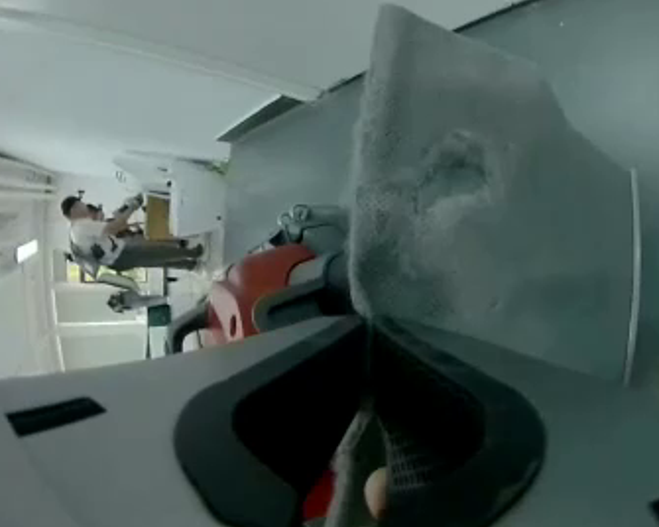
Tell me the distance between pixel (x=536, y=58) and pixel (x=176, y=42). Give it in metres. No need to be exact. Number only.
0.74
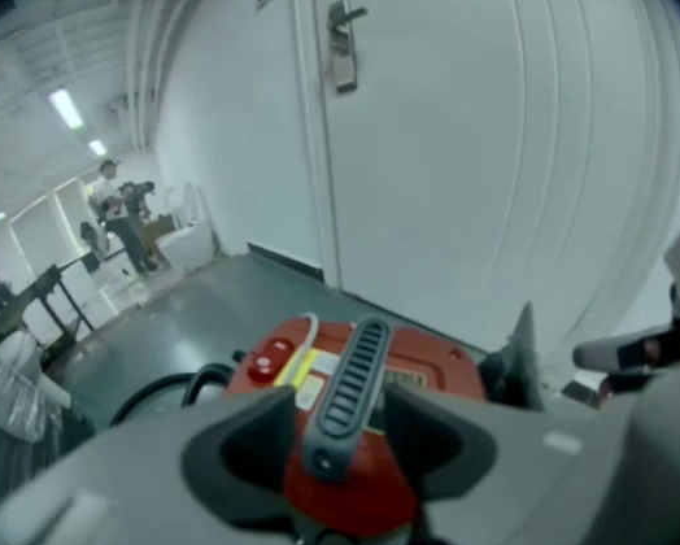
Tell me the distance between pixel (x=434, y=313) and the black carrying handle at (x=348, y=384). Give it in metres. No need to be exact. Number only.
0.65
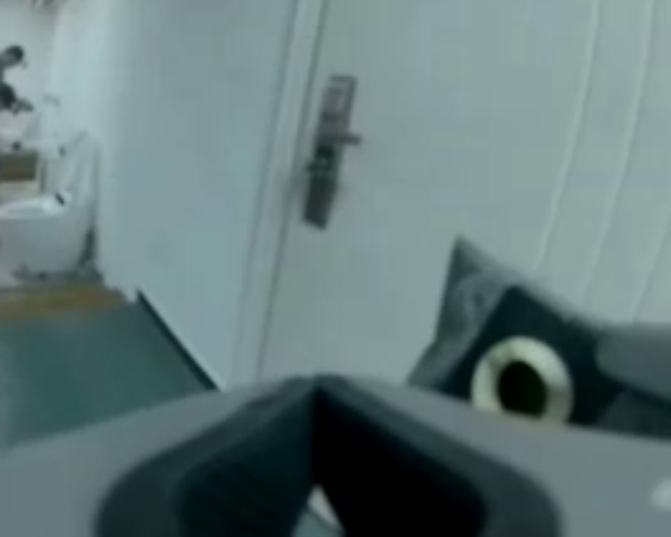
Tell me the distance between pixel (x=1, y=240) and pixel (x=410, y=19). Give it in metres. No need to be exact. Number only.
2.74
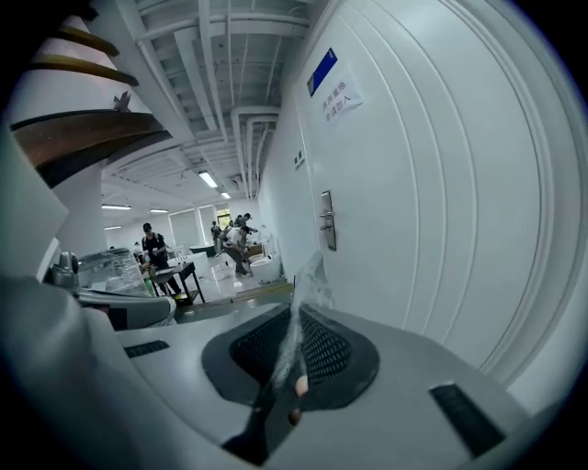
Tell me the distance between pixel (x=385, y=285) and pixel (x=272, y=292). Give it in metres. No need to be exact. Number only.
1.85
